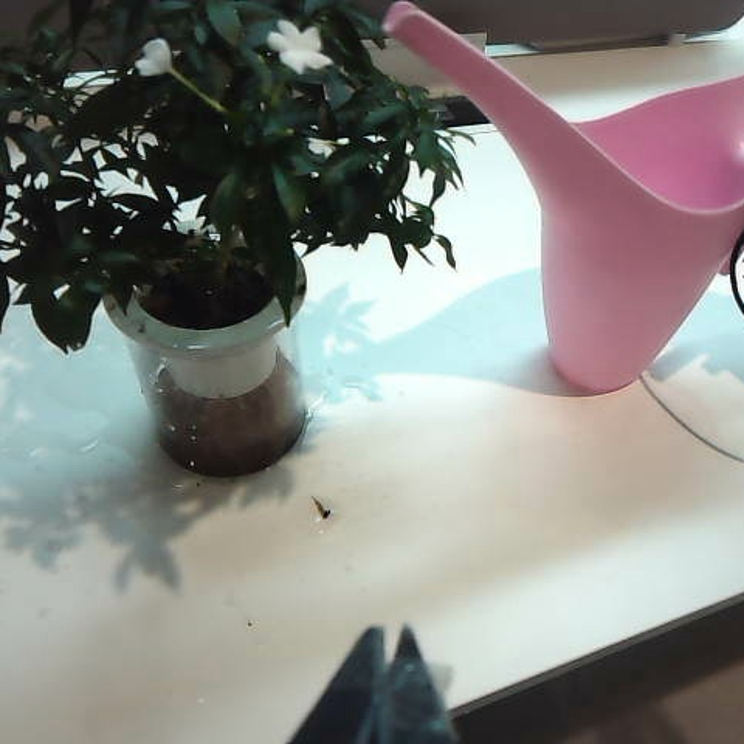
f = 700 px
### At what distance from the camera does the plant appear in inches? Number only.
12.3

